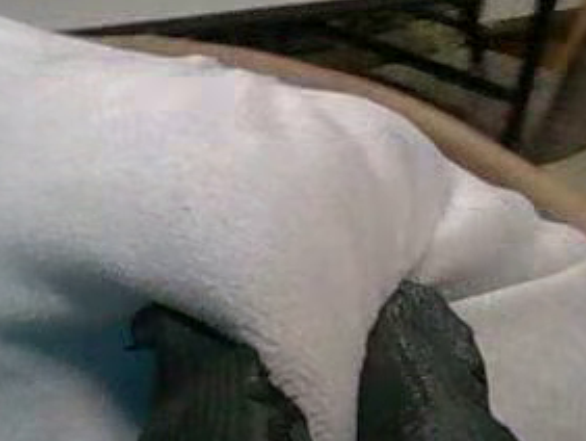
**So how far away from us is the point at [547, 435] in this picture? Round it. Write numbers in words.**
Ten centimetres

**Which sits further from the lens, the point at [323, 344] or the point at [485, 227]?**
The point at [485, 227]

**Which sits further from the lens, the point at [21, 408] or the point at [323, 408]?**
The point at [21, 408]

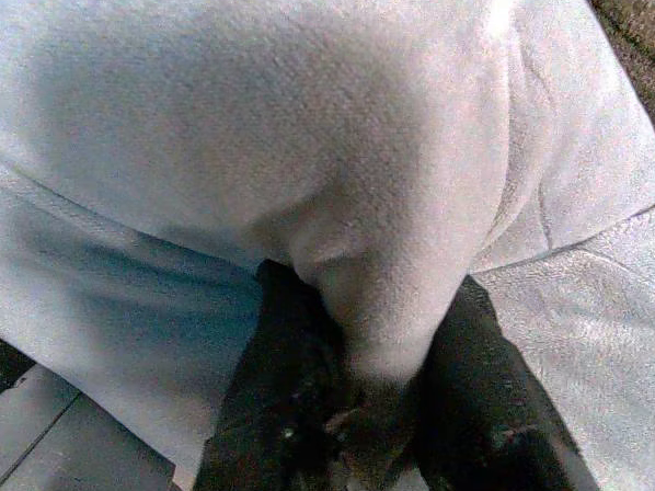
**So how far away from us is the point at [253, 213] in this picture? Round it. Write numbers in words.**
Six centimetres

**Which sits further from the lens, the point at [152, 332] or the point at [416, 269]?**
The point at [152, 332]

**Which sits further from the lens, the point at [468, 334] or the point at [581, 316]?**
The point at [581, 316]

